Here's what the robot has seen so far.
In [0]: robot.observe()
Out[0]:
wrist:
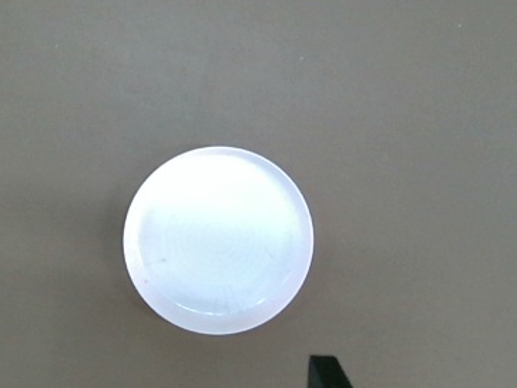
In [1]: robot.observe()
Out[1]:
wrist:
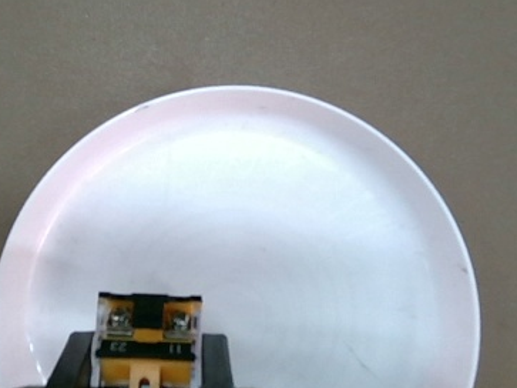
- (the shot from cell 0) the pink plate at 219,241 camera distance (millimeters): 548
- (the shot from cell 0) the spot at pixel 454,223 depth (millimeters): 584
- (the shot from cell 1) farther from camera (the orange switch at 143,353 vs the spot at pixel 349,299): spot at pixel 349,299
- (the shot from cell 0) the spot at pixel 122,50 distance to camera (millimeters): 520
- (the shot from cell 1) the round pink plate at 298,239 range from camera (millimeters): 220
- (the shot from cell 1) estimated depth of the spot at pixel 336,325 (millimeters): 226
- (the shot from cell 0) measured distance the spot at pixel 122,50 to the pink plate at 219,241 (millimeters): 210
